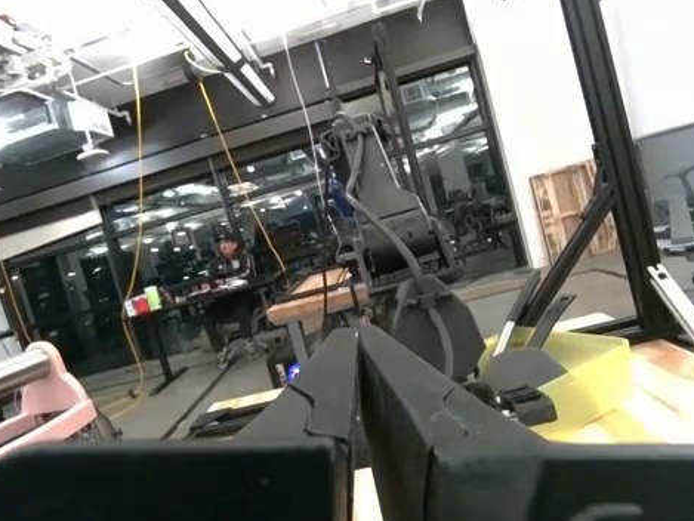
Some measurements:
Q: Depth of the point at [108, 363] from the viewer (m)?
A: 4.701 meters
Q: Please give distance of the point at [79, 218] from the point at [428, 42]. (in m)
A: 3.718 meters
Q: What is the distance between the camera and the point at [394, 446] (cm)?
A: 7.5 centimeters
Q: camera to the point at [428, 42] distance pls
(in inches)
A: 170.4 inches
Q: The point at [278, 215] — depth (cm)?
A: 453.1 centimeters
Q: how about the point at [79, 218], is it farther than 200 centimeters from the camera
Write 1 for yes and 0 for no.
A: 1
